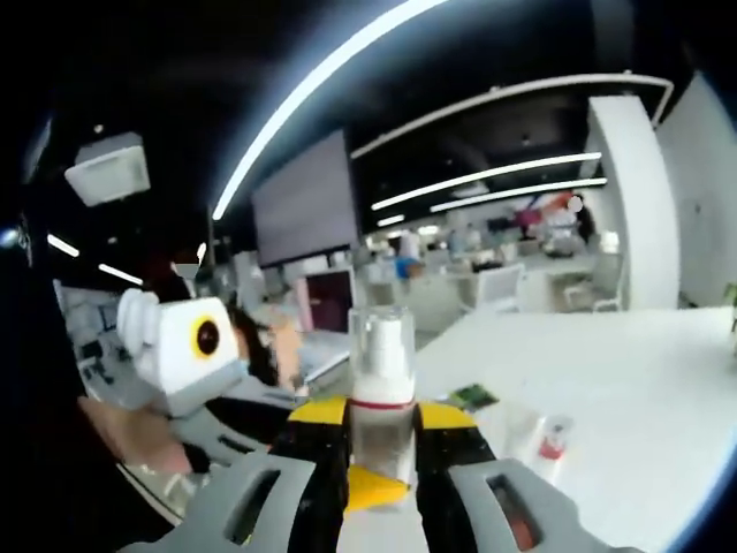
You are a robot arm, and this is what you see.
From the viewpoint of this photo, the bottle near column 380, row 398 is 0.09 meters away.
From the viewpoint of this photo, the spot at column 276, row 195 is 0.81 meters away.
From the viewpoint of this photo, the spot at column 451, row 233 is 5.32 meters away.
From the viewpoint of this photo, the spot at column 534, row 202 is 4.21 meters away.
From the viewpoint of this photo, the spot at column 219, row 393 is 0.12 meters away.
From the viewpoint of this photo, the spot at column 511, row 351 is 0.74 meters away.
